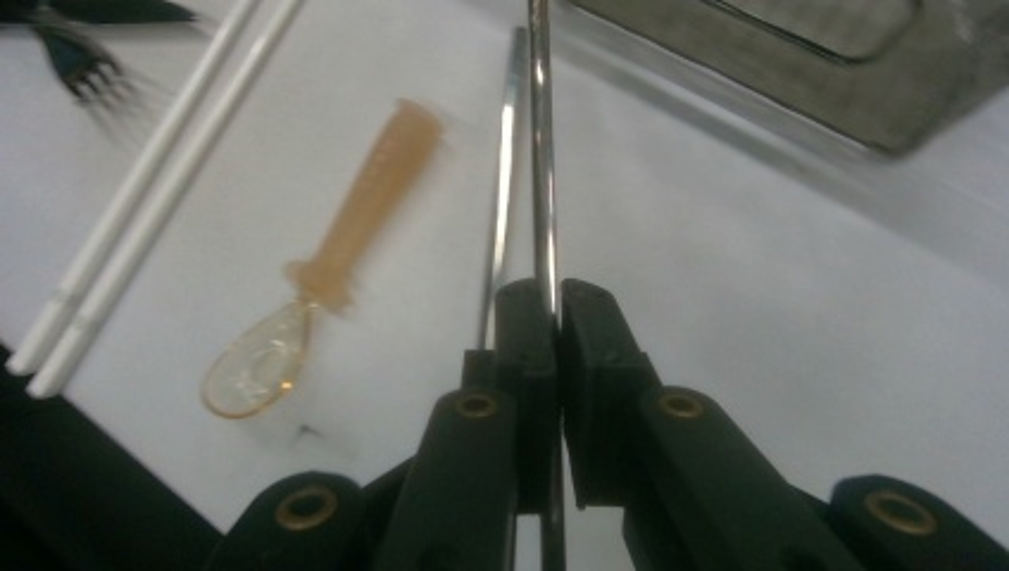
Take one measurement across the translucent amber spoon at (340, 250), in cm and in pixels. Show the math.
Physical span ≈ 13.4 cm
Opposite edges: (224, 416), (434, 119)
Apparent span = √((434 − 224)² + (416 − 119)²) = 364 px
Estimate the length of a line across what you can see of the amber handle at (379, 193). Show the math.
Physical span ≈ 8.0 cm
Opposite edges: (308, 299), (432, 115)
Apparent span = √((432 − 308)² + (299 − 115)²) = 222 px
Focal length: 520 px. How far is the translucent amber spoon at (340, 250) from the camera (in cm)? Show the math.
Distance from the camera = focal length × physical span ÷ apparent span = 520 × 13.4 ÷ 364 = 19.1 cm
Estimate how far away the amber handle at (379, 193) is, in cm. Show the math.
Distance from the camera = focal length × physical span ÷ apparent span = 520 × 8.0 ÷ 222 = 18.7 cm
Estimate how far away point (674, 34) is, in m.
0.19
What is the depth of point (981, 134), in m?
0.18
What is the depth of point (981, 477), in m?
0.16
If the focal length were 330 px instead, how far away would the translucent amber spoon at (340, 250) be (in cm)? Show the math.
Distance from the camera = focal length × physical span ÷ apparent span = 330 × 13.4 ÷ 364 = 12.1 cm
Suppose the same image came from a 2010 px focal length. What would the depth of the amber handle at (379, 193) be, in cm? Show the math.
Distance from the camera = focal length × physical span ÷ apparent span = 2010 × 8.0 ÷ 222 = 72.4 cm
